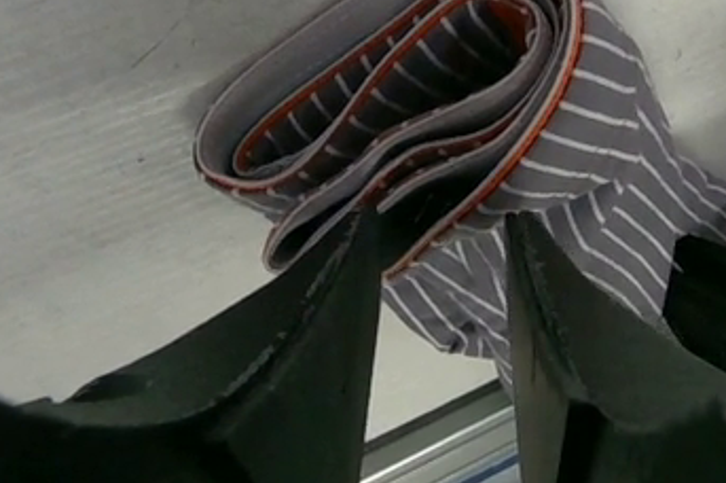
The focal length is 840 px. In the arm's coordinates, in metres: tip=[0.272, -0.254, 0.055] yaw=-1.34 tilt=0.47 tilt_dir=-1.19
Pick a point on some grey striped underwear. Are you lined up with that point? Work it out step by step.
Grey striped underwear: pixel (475, 64)
Where the gripper would land: (414, 168)
Gap right in the image ≈ 0.021 m
Gap up in the image ≈ 0.002 m
Image right, in the arm's axes = (cos(yaw), sin(yaw)) = (cos(-1.34), sin(-1.34)) = (0.229, -0.973)
Image up, in the arm's axes = (-sin(yaw), cos(yaw)) = (0.973, 0.229)
Move = gap right * image right + gap up * image up = 0.021 * (0.229, -0.973) + 0.002 * (0.973, 0.229) = (0.007, -0.020) m
Goal = tip + move = (0.272, -0.254) + (0.007, -0.020) = (0.279, -0.274) m
Length of the move = sqrt(0.007^2 + (-0.020)^2) = 0.021 m
Lined up (within 0.02 m)? 0.021 >= 0.02, so no
